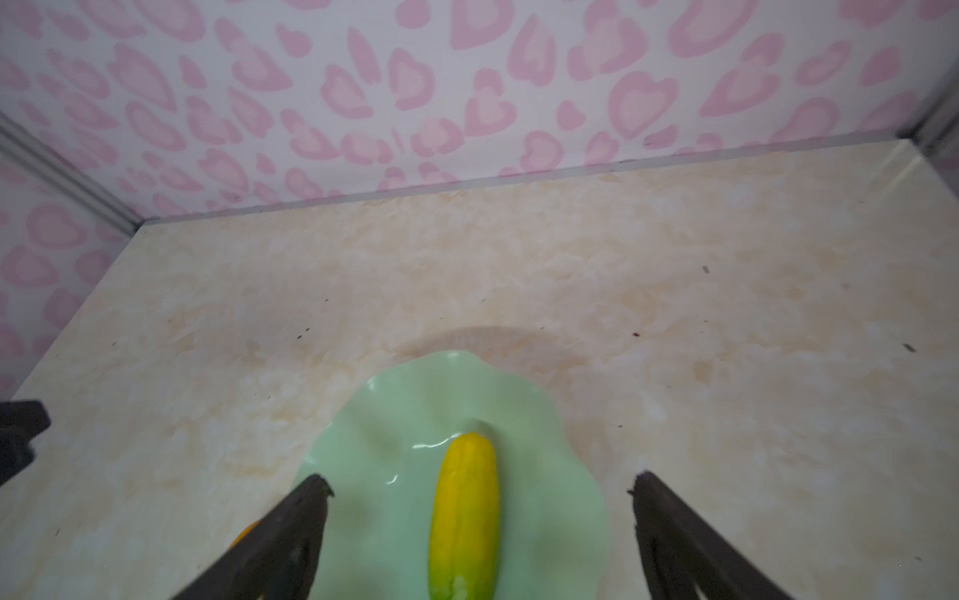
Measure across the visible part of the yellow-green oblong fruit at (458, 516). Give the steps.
Actual size ≈ 4.6 cm
Opposite edges: (433, 515), (499, 518)
Apparent size = √((499 − 433)² + (518 − 515)²) = 66 px
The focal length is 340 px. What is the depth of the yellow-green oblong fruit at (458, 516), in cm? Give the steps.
Distance from the camera = focal length × actual size / apparent size = 340 × 4.6 / 66 = 23.7 cm
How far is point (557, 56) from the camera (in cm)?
36.1
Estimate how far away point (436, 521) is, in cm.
23.5
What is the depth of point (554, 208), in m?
0.41
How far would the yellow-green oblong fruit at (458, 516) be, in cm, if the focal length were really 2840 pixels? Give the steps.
Distance from the camera = focal length × actual size / apparent size = 2840 × 4.6 / 66 = 197.9 cm
